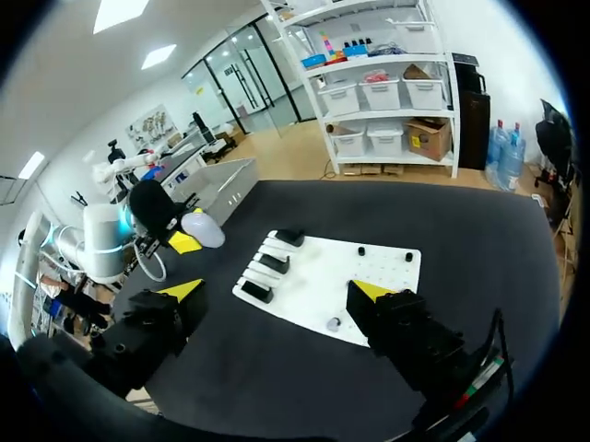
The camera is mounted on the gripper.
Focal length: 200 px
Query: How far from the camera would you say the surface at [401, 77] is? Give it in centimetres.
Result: Around 104.9 centimetres.
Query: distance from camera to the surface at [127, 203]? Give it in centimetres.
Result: 23.5 centimetres or so.
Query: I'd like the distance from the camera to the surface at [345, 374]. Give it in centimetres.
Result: I'd estimate 17.4 centimetres.
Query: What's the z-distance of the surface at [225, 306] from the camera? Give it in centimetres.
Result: That's 32.2 centimetres.
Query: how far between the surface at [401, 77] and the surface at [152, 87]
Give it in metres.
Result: About 4.864 metres.
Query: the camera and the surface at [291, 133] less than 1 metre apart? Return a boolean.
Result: false
